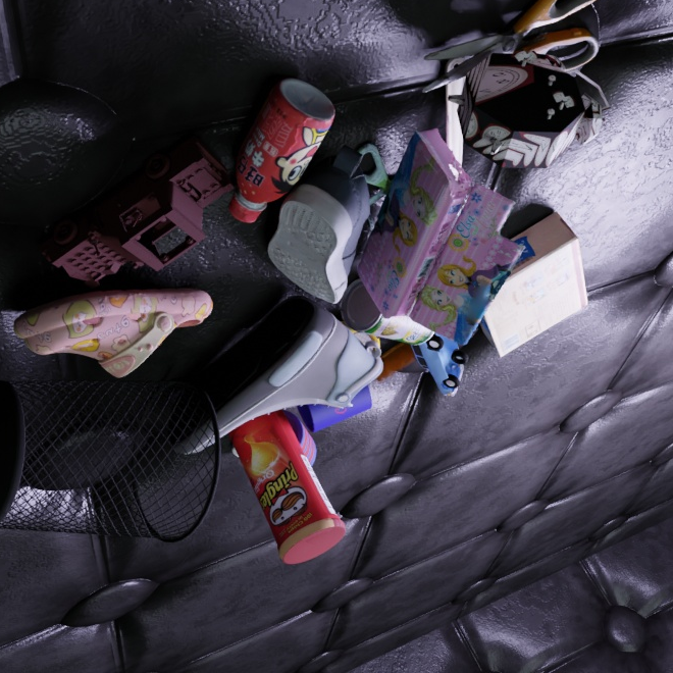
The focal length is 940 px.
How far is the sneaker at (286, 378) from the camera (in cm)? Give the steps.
Edges: (181, 441), (375, 379)
Actual span across the line of sight ≈ 24.3 cm
Span in the image = √((375 − 181)² + (441 − 379)²) = 204 px
Depth = focal length × actual span / span in the image = 940 × 24.3 / 204 = 112.0 cm
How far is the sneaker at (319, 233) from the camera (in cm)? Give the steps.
Edges: (369, 143), (314, 297)
Actual span across the line of sight ≈ 16.6 cm
Span in the image = √((369 − 314)² + (297 − 143)²) = 164 px
Depth = focal length × actual span / span in the image = 940 × 16.6 / 164 = 95.1 cm
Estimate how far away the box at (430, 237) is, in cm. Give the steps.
Edges: (453, 155), (382, 317)
Actual span across the line of sight ≈ 18.6 cm
Span in the image = √((453 − 382)² + (317 − 155)²) = 177 px
Depth = focal length × actual span / span in the image = 940 × 18.6 / 177 = 98.8 cm
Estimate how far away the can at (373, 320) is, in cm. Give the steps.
Edges: (347, 288), (425, 342)
Actual span across the line of sight ≈ 11.7 cm
Span in the image = √((425 − 347)² + (342 − 288)²) = 95 px
Depth = focal length × actual span / span in the image = 940 × 11.7 / 95 = 115.8 cm
